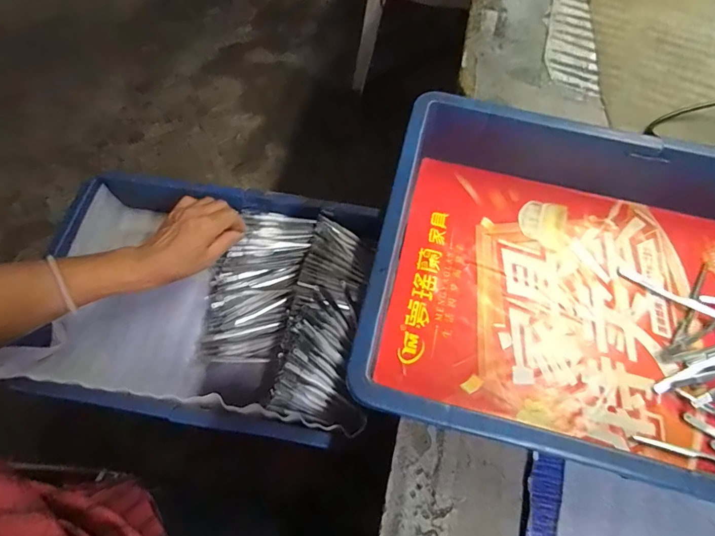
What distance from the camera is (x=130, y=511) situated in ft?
1.23

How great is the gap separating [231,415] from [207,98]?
1317 millimetres

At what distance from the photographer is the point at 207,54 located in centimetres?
149.5

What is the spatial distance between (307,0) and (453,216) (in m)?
1.67

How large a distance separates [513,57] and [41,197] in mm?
1383

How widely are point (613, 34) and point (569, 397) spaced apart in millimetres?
499

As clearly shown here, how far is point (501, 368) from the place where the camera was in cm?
34.8

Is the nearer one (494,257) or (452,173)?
(494,257)

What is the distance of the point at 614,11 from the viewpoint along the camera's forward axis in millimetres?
583

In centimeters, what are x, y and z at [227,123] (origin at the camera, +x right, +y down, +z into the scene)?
(-43.1, -47.8, 132.7)

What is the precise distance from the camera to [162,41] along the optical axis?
1647 mm

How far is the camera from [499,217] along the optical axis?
414mm

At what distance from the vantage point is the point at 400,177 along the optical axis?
346mm

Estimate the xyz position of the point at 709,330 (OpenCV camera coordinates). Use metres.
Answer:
(0.308, 0.055, 0.368)

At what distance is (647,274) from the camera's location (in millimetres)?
392

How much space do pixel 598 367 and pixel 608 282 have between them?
0.277 feet

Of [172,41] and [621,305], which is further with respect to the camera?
[172,41]

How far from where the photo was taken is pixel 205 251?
0.46m

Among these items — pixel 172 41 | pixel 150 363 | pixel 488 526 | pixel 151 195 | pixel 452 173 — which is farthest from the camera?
pixel 172 41

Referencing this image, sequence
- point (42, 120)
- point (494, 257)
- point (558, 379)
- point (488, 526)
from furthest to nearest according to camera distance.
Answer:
point (42, 120), point (494, 257), point (558, 379), point (488, 526)

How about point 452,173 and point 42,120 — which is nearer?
point 452,173

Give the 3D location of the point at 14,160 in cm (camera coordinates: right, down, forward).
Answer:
(-110.1, -34.3, 125.8)

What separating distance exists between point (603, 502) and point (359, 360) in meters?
0.22
